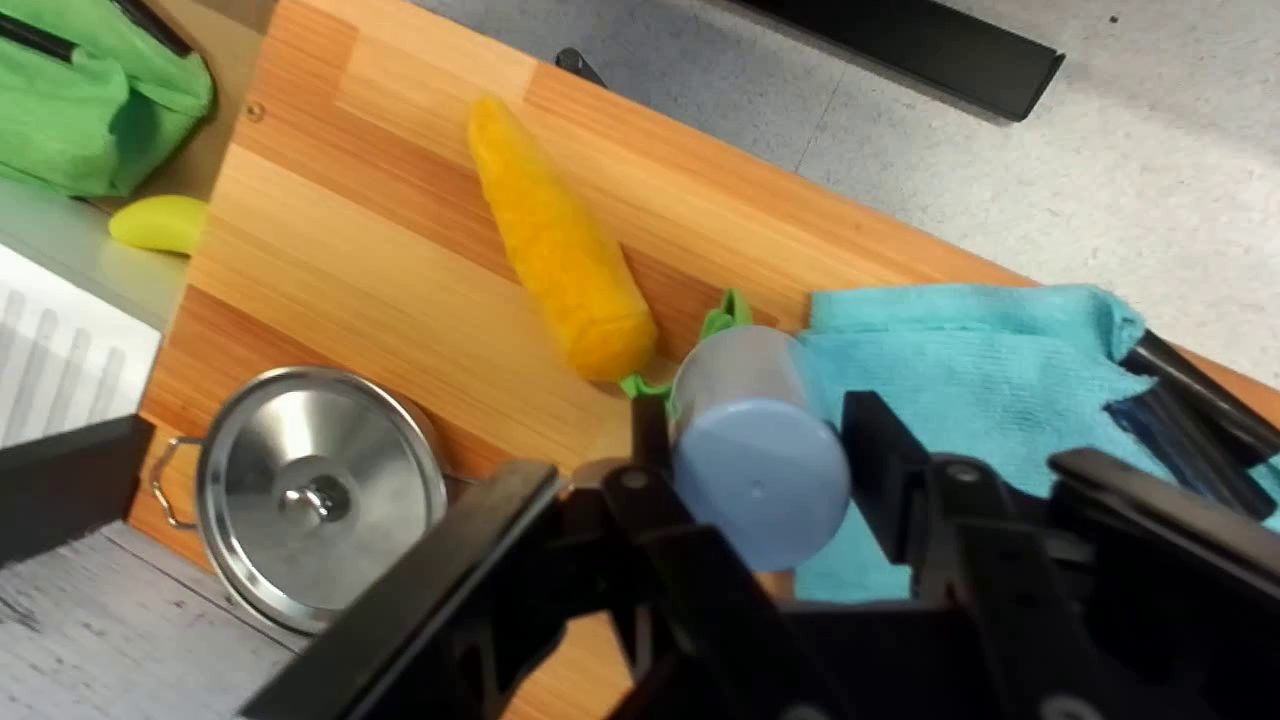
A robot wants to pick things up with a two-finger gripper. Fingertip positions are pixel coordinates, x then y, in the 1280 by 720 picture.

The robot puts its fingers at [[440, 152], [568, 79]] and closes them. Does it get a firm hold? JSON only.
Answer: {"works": false, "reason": "off_balance"}

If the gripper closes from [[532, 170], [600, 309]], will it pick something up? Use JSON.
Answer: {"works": false, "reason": "too_narrow"}

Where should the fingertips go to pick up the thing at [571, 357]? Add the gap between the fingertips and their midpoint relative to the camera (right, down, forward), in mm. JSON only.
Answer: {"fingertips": [[505, 283], [630, 195]], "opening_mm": 55, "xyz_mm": [-26, -43, 261]}

